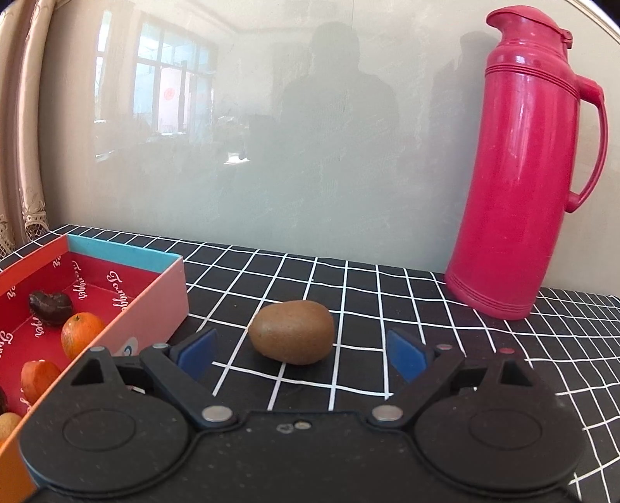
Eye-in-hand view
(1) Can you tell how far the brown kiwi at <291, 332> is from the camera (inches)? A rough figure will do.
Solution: 7 inches
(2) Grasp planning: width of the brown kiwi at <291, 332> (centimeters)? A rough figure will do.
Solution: 6 centimeters
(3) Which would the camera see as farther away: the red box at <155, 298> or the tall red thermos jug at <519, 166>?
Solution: the tall red thermos jug
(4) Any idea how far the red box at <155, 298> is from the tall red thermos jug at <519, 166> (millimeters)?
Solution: 354 millimeters
